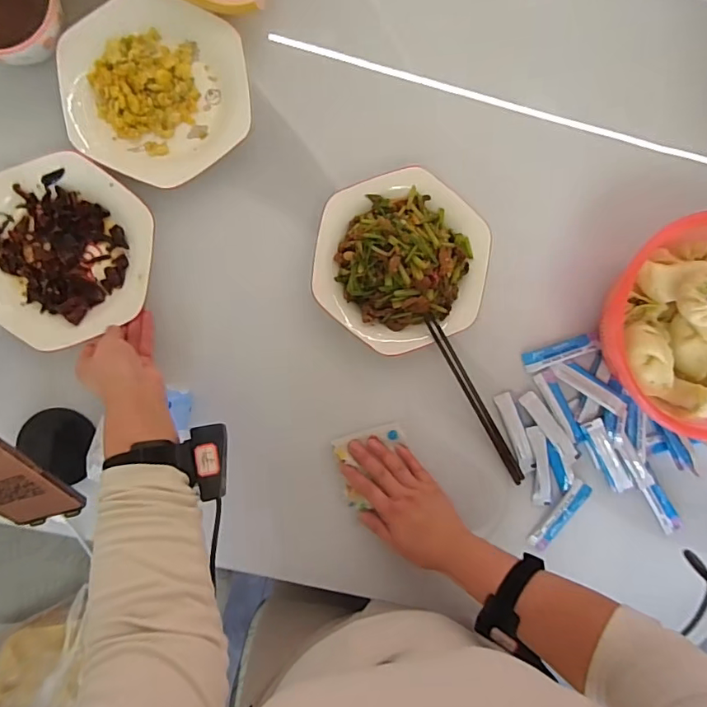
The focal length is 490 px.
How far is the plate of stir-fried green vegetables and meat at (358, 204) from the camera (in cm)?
57.6
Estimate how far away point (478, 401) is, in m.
0.592
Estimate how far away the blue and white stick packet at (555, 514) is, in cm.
62.5
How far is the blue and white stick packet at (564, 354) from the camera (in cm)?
62.1
